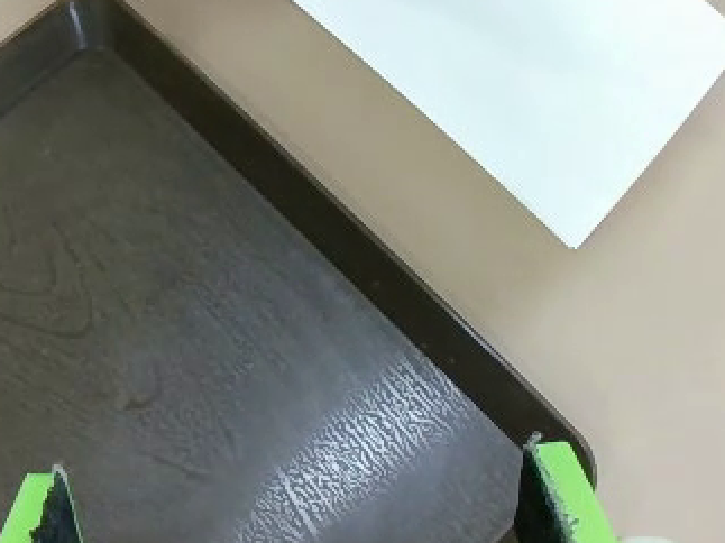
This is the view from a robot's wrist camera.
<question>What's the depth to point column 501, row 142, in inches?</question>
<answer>17.8 in or so.</answer>
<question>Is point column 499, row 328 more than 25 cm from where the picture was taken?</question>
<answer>Yes</answer>
